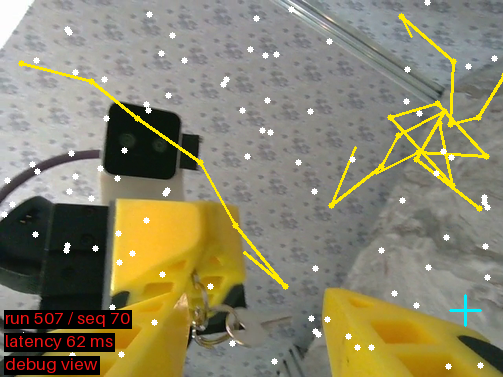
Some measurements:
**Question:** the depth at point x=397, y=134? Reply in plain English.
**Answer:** 790 mm.

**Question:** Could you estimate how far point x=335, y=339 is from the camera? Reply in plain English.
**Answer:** Maybe 82 mm.

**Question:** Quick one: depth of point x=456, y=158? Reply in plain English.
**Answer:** It's roughly 552 mm from the lens.

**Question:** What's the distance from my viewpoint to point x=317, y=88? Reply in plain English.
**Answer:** 769 mm or so.

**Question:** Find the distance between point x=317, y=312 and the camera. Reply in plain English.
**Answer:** Close to 755 mm.

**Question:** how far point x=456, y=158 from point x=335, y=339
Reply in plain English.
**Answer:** approx 593 mm

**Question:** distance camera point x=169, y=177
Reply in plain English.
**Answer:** It's about 187 mm away.

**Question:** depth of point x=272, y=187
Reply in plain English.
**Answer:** It's 750 mm away.

